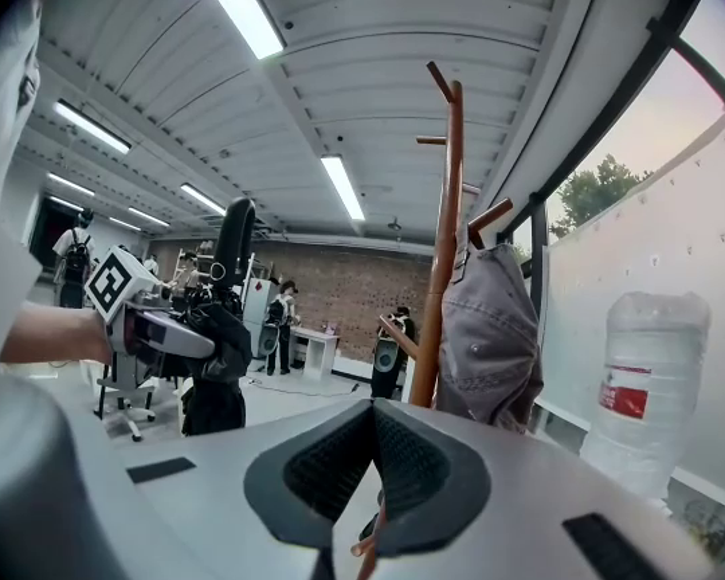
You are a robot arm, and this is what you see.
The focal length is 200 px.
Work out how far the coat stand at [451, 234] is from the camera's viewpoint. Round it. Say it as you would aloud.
Twenty-six centimetres
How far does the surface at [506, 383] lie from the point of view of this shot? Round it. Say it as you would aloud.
Thirteen centimetres
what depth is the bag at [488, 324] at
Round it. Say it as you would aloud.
Fifteen centimetres
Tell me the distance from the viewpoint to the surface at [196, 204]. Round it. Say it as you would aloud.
Three hundred sixty-five centimetres
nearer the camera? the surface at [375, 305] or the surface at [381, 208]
The surface at [381, 208]
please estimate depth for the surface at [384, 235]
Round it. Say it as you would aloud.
Three hundred eighty-seven centimetres
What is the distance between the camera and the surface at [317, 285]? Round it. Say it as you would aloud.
Four hundred ten centimetres
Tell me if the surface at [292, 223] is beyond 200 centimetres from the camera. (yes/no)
Yes
